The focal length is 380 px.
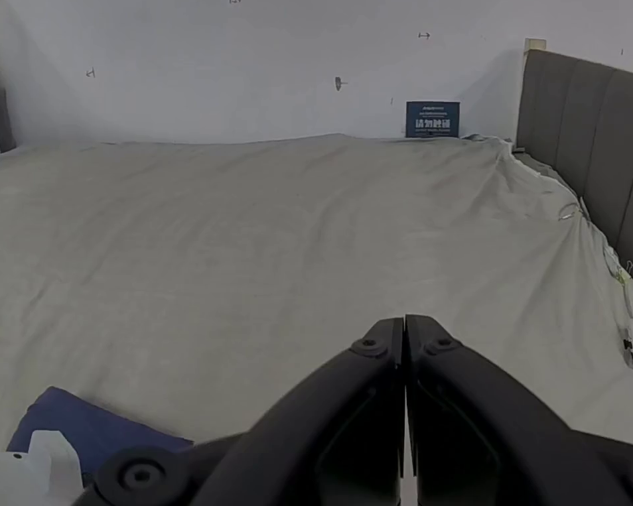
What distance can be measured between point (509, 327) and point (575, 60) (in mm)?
626

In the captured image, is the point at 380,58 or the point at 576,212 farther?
the point at 380,58

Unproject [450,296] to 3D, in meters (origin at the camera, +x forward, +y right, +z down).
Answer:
(0.511, 0.184, 0.066)

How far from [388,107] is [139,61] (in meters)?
0.911

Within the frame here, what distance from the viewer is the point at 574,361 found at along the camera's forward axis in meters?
0.379

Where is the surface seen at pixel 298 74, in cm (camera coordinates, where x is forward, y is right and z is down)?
(111.3, -7.7, -55.8)

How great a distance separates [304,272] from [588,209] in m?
0.547

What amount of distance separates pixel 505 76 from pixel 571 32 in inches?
11.54

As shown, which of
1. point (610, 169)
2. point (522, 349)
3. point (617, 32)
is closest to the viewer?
point (522, 349)

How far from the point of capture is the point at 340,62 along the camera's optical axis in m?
1.070

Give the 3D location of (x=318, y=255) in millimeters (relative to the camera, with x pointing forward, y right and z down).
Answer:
(633, 2, 5)

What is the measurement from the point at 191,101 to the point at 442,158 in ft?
2.865

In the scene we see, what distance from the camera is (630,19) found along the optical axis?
787 mm

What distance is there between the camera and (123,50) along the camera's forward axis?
3.768ft

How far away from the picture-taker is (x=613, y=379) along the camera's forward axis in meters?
0.341

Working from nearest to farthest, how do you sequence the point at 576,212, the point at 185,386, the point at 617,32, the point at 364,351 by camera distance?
the point at 364,351 < the point at 185,386 < the point at 576,212 < the point at 617,32

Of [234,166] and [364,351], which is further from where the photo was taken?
[234,166]

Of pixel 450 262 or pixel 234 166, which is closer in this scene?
pixel 450 262

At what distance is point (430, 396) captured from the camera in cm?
8.4

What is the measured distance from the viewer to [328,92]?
3.709 feet

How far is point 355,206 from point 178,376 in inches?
18.39

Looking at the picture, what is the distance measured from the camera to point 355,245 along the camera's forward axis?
64.5cm

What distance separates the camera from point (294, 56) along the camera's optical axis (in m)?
1.081
